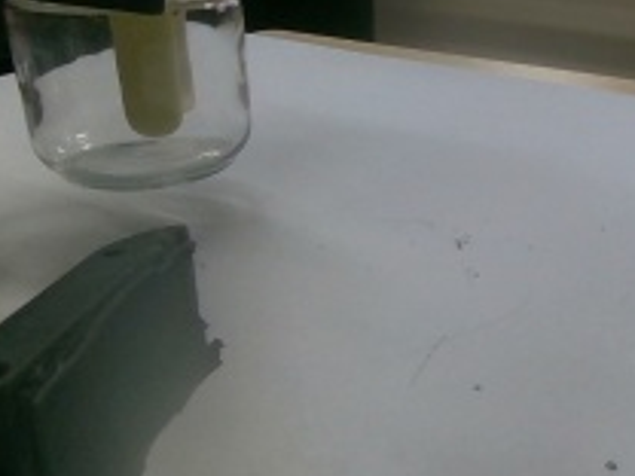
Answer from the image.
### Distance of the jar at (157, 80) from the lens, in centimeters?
Depth: 26 centimeters.

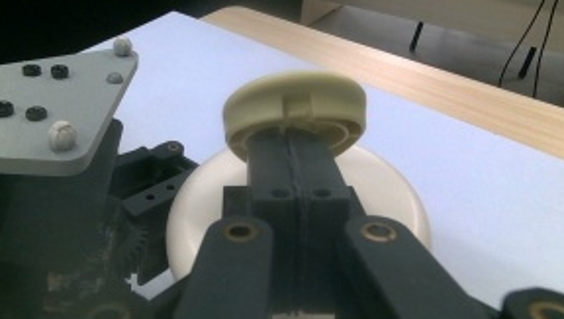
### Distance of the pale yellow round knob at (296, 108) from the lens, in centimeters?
Depth: 10 centimeters.

